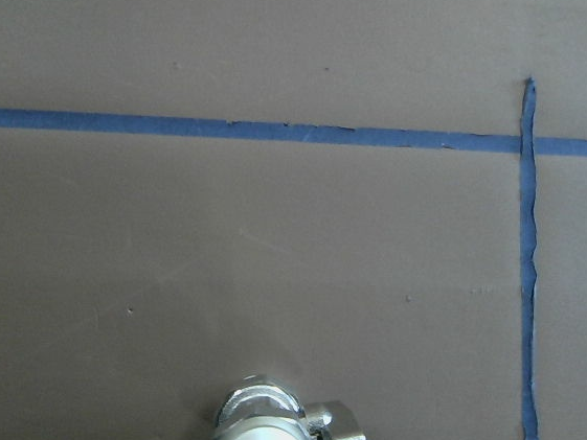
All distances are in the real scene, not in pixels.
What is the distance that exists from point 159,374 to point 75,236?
83 millimetres

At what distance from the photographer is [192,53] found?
0.863ft

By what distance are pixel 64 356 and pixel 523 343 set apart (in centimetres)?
24.4

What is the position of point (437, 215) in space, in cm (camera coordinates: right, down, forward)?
(8.0, -0.2, 26.9)

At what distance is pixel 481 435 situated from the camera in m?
0.263

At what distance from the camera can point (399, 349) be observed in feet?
0.861

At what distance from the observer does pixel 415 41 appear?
0.903ft

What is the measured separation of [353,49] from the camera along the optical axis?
0.891 ft

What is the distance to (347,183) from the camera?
266mm

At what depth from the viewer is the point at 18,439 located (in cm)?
24.1

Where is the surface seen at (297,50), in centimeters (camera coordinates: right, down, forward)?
(0.2, -9.3, 26.9)

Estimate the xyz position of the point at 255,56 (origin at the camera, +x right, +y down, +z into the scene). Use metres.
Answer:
(-0.021, -0.089, 0.266)

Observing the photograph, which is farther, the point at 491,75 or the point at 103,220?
the point at 491,75

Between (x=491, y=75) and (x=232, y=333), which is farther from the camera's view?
(x=491, y=75)

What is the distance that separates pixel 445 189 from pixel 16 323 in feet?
0.776

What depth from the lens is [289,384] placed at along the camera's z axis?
256 mm

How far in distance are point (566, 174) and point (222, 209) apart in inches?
7.70

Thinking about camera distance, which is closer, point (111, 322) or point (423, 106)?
point (111, 322)

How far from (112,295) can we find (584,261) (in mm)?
259

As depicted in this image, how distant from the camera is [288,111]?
26.6 cm

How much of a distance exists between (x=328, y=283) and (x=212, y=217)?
0.071 m
